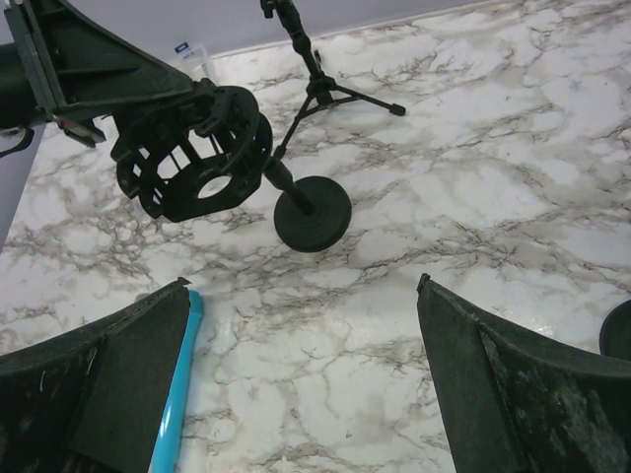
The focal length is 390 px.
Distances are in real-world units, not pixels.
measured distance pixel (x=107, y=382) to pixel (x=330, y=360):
40.1cm
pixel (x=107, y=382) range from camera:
9.2cm
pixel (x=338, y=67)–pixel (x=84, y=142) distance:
43.4cm
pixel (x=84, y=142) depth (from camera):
29.7cm
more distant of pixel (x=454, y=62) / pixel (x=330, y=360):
pixel (x=454, y=62)
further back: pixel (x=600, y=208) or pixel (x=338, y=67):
pixel (x=338, y=67)
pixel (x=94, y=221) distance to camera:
67.4cm
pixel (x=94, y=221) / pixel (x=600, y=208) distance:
75.3cm
